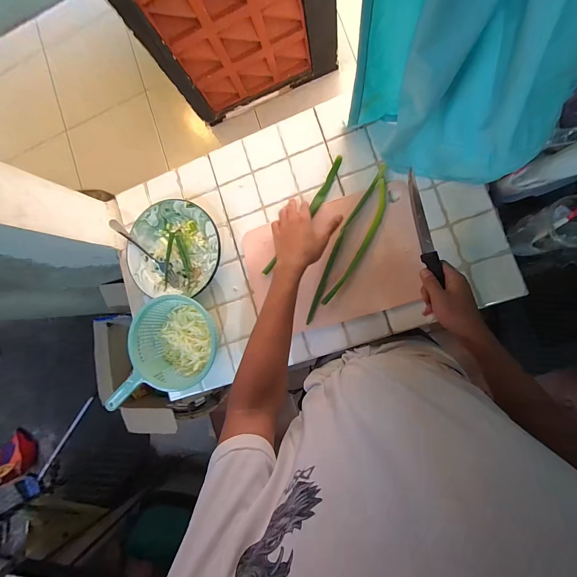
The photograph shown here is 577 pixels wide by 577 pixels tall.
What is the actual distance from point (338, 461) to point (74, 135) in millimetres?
2327

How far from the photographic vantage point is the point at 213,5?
3.553 feet

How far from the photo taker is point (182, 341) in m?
0.561

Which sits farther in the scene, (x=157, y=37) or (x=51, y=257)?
(x=157, y=37)

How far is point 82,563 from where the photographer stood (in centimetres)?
100.8

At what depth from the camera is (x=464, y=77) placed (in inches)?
13.95

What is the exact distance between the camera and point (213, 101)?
1.500m

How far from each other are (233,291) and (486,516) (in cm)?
51.7

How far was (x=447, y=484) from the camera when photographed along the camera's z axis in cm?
19.2

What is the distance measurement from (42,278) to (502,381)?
1142mm

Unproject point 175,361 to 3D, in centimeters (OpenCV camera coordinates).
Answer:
(-23.8, 15.4, 59.6)

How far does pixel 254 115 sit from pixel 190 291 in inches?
56.50

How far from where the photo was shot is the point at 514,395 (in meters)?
0.363

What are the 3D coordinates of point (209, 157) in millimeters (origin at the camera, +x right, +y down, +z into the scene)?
(-174, -291, 627)

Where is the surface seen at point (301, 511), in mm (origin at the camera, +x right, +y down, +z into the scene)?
(10, 166, 205)

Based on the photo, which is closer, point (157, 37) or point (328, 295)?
point (328, 295)

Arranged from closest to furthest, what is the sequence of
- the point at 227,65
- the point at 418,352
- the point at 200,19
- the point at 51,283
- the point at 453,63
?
the point at 453,63 < the point at 418,352 < the point at 51,283 < the point at 200,19 < the point at 227,65

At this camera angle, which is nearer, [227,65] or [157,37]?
[157,37]

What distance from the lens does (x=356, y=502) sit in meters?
0.198

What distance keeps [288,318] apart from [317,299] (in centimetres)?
12.1

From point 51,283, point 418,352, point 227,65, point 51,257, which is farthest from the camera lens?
point 227,65

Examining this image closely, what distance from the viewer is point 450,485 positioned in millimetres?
191

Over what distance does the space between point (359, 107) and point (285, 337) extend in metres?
0.402
